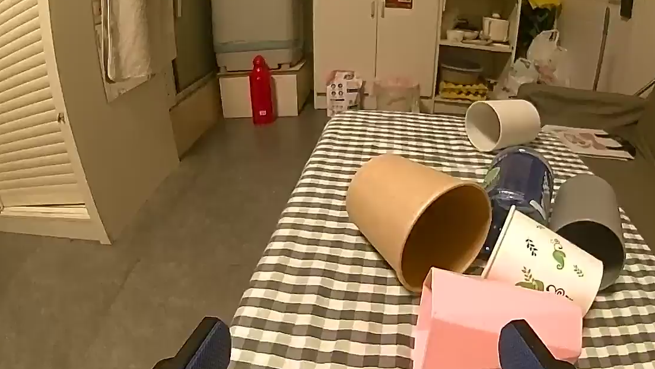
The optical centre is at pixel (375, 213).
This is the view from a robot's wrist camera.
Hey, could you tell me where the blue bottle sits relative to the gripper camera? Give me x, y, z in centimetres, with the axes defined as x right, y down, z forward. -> (13.3, -3.7, 29.0)
